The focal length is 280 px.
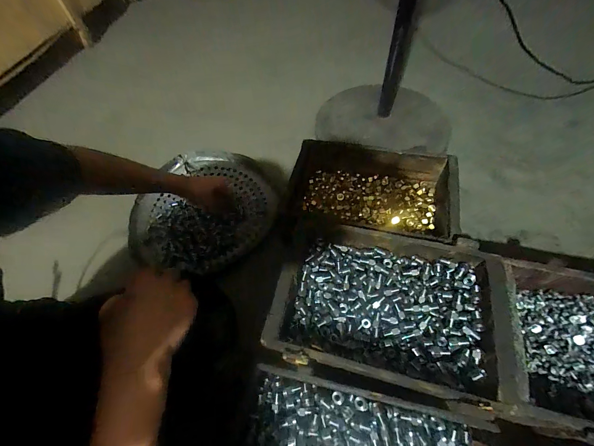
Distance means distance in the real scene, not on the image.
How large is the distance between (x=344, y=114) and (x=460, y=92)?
19.58 inches

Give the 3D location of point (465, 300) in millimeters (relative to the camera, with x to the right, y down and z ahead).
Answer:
(284, 131, 474)

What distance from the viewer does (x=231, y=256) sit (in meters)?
0.698

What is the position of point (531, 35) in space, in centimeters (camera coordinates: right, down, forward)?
(103.4, -82.5, 123.5)

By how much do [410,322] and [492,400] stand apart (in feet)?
0.489

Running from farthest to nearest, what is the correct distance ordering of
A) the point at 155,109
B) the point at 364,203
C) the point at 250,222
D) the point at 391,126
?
the point at 155,109 → the point at 391,126 → the point at 250,222 → the point at 364,203

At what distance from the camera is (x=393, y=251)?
0.530 metres

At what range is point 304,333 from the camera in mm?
488

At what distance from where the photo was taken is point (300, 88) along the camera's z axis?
101.2cm

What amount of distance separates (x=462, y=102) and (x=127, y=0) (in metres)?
1.856

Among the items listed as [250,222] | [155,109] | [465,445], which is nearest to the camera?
[465,445]

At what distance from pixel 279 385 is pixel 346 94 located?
0.891 metres

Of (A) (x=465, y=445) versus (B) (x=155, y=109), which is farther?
(B) (x=155, y=109)

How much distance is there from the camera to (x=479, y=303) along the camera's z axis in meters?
0.458

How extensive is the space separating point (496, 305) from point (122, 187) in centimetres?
61.2

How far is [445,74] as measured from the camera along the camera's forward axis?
112.7cm

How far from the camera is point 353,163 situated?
706mm

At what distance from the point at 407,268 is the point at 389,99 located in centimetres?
55.1

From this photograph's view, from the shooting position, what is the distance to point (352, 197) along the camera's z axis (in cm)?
66.7

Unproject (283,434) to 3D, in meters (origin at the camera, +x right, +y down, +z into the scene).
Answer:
(-0.019, 0.302, 0.401)

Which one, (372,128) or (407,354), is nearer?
(407,354)

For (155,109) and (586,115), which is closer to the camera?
(586,115)

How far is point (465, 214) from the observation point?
2.291 ft
